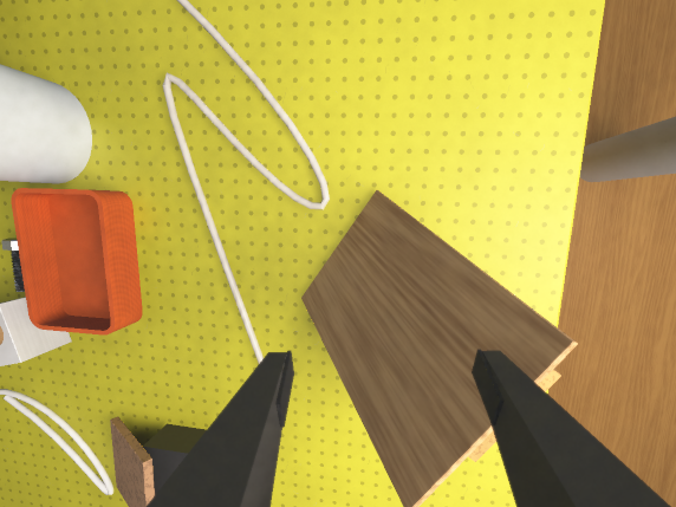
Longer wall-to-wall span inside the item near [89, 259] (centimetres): 10.5
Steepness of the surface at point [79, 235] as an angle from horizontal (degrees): 0
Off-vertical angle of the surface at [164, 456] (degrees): 89
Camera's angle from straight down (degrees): 14
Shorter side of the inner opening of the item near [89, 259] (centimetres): 7.1
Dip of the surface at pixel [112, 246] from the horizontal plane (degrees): 88
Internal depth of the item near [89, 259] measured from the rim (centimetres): 2.4
